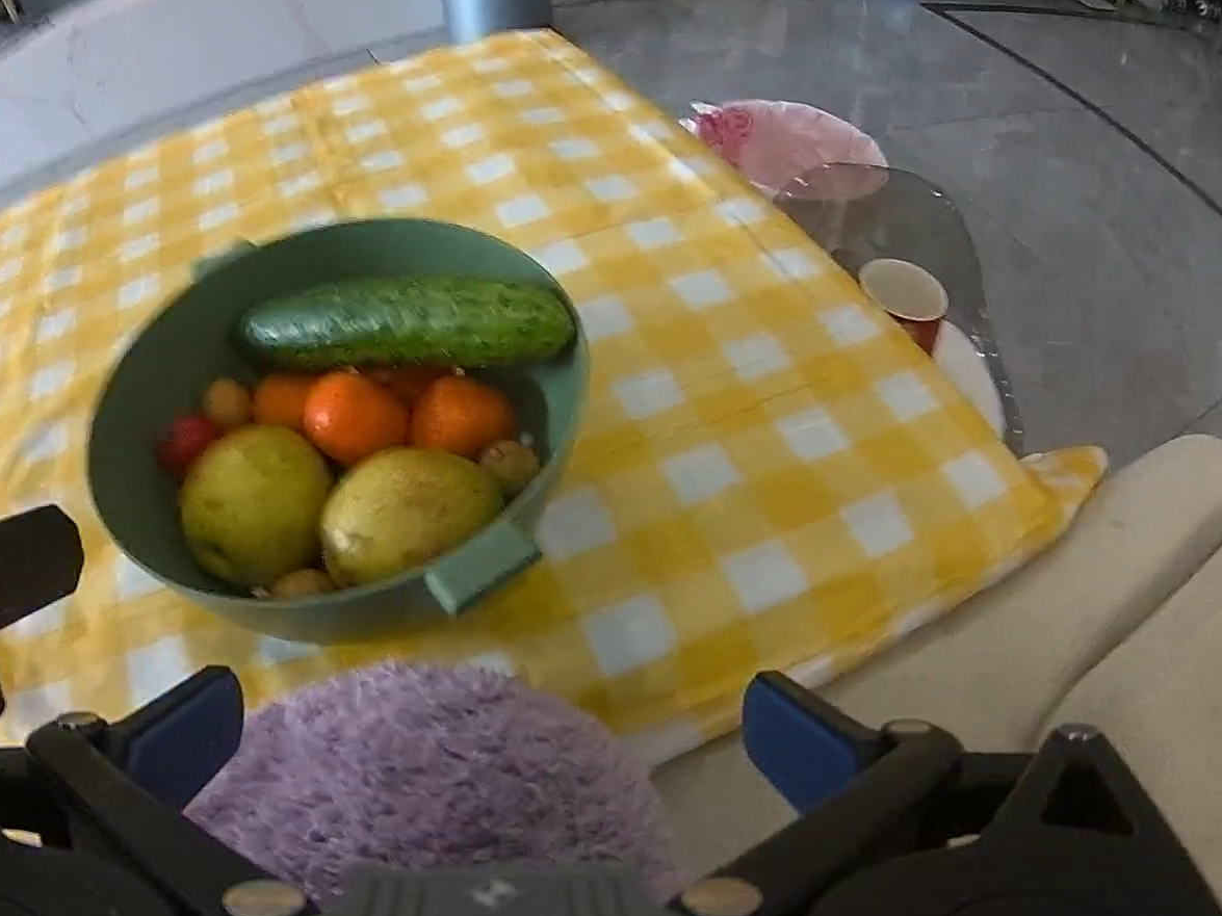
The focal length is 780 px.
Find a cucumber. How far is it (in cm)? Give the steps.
Location: (408, 324)
Edges: (407, 277), (407, 365)
Apparent size = 365 - 277 = 88 px
True size ~ 3.5 cm
Distance = focal length * true size / apparent size = 780 * 3.5 / 88 = 31.0 cm
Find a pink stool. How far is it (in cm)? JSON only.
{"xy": [778, 135], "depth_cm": 85.5}
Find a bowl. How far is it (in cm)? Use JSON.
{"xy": [132, 454], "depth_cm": 29.7}
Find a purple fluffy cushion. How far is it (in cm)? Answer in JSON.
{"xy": [434, 766], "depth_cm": 17.6}
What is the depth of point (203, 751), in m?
0.107
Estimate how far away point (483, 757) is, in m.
0.181
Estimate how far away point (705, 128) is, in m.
0.842
